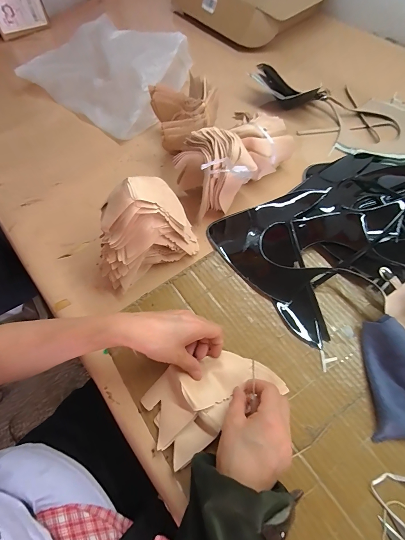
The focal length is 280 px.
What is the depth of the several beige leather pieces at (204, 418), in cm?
36.2
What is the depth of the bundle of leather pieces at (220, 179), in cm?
48.2
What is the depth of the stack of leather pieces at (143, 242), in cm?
42.0
